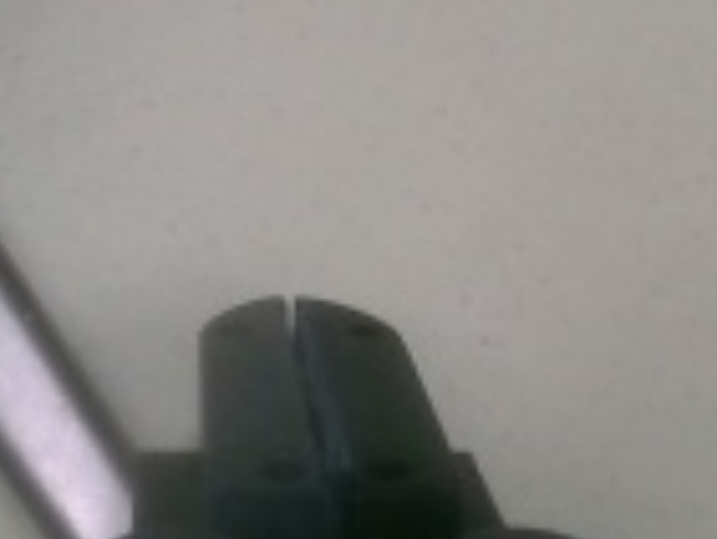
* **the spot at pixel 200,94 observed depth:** 126 mm
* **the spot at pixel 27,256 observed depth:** 115 mm
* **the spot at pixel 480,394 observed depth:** 122 mm
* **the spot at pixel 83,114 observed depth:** 122 mm
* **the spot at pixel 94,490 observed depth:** 98 mm
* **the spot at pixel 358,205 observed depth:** 125 mm
